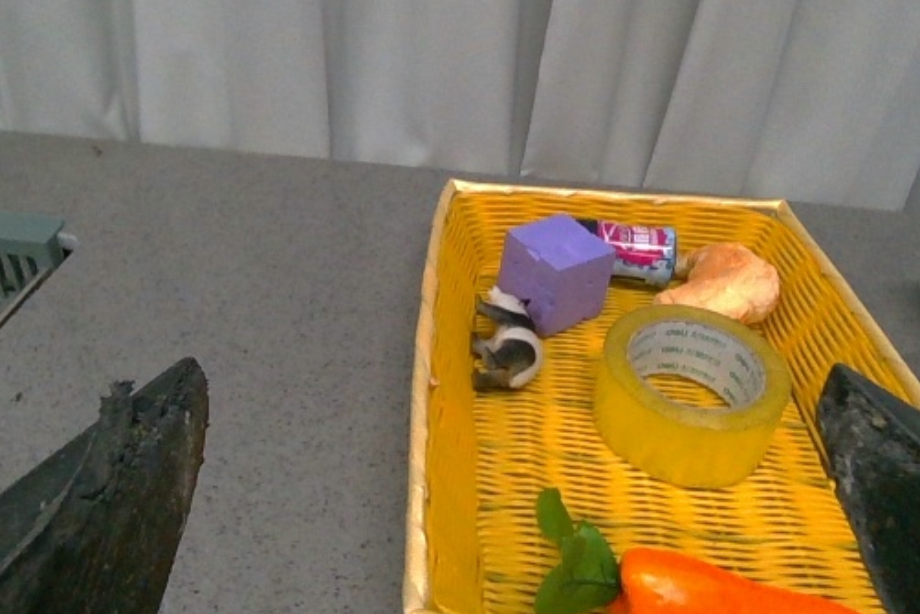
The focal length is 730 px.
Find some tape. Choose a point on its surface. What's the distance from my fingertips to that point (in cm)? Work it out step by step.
Where the fingertips would meet: at (513, 385), depth: about 10.2 cm
Tape: at (686, 444), depth: about 40.9 cm
Forward = object depth - fingertip depth = 40.9 - 10.2 = 30.7 cm
Right of the fingertips: about 12.8 cm
Down from the fingertips: about 8.9 cm
Distance = sqrt(forward^2 + right^2 + down^2) = sqrt(30.7^2 + 12.8^2 + 8.9^2) = 34.4 cm
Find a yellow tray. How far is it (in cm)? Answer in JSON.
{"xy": [486, 451], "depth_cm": 43.8}
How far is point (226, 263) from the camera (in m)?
0.60
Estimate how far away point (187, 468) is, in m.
0.09
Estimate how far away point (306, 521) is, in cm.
40.0
